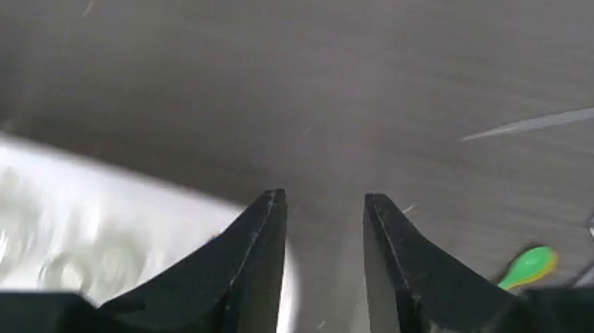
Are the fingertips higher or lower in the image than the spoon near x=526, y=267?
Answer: The fingertips are higher in the image.
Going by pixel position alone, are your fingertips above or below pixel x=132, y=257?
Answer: The fingertips appear above pixel x=132, y=257 in the picture.
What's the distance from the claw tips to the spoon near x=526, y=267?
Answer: I estimate 326 mm.
